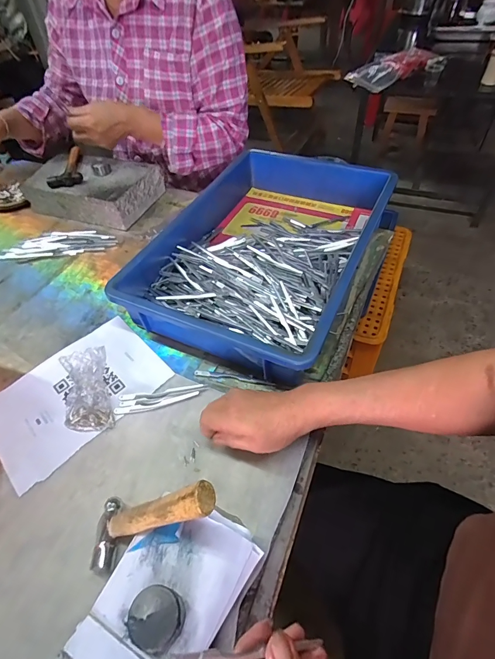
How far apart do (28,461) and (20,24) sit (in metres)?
1.56

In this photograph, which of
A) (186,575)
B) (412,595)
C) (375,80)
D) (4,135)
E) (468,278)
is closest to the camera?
(186,575)

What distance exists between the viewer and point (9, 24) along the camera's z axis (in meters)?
1.23

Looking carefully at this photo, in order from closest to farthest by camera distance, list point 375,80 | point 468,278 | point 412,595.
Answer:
point 412,595 < point 375,80 < point 468,278

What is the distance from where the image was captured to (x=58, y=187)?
661 millimetres

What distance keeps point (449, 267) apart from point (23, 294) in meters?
1.26

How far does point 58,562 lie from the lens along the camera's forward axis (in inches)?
13.37

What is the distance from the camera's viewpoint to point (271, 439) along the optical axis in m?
0.35

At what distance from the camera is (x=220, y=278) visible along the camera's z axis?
52.4 cm

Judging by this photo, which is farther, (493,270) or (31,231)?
(493,270)

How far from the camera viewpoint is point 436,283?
124.5 cm

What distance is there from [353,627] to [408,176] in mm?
1978

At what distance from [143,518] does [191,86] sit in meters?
0.72

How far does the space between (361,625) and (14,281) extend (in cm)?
66.7

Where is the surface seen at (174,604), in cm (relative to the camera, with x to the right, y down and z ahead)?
(-5.4, 20.5, 26.9)

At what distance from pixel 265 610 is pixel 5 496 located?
28.3 centimetres

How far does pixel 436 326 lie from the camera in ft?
3.77

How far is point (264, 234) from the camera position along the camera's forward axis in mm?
637

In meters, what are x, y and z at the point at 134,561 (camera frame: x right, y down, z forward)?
(-0.095, 0.195, 0.302)

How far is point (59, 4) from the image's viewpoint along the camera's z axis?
2.268ft

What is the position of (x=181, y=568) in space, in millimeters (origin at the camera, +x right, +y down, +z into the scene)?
(-55, 197, 298)

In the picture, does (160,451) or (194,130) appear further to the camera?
(194,130)
